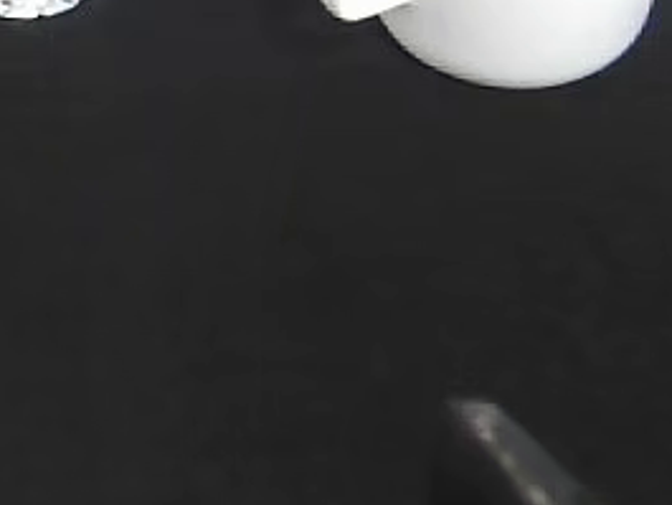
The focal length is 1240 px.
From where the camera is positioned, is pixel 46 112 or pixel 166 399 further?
pixel 46 112

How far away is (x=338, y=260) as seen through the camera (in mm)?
360

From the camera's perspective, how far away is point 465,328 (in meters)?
0.350

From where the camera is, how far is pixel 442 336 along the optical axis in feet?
1.142

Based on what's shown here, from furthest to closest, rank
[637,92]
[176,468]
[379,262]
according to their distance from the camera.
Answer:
[637,92] > [379,262] > [176,468]

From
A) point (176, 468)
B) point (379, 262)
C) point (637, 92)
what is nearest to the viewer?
point (176, 468)

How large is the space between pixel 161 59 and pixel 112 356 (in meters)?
0.116

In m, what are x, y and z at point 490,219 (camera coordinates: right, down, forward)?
(0.044, -0.010, 0.374)

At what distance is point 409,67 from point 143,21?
9.1 cm

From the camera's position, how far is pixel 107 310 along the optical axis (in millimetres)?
342

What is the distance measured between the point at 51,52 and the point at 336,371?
0.150 meters

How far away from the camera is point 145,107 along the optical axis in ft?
1.282

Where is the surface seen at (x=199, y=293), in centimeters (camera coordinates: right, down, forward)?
(-3.8, 1.2, 34.9)

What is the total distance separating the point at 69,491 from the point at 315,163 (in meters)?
0.128

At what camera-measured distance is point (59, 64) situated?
1.311 feet

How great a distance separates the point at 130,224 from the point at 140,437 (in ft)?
0.229

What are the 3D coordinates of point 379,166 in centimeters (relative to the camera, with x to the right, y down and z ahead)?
(1.3, -2.6, 38.4)

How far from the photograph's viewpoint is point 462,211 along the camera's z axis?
1.232 ft

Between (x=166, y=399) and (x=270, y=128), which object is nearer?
(x=166, y=399)

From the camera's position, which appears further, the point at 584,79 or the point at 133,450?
the point at 584,79

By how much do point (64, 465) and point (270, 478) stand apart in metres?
0.052

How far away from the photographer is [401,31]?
0.411 metres

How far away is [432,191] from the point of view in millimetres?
379
